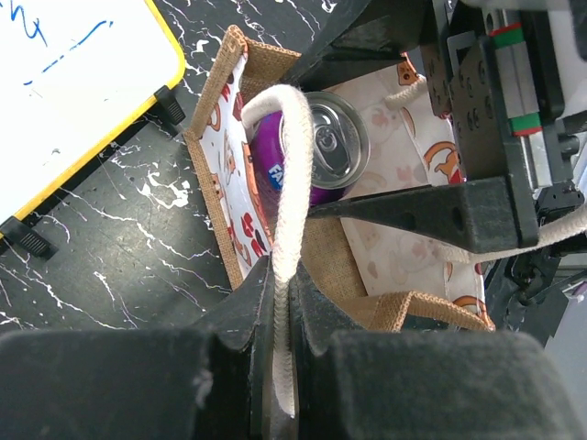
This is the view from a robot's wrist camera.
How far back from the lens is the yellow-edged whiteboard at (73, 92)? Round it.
Maybe 25 centimetres.
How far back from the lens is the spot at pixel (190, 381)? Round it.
Maybe 3 centimetres.
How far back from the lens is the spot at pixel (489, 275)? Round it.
Maybe 45 centimetres.
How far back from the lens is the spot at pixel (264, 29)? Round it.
Maybe 37 centimetres.
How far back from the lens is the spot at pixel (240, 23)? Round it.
Maybe 37 centimetres.
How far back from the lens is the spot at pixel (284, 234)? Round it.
Maybe 12 centimetres.
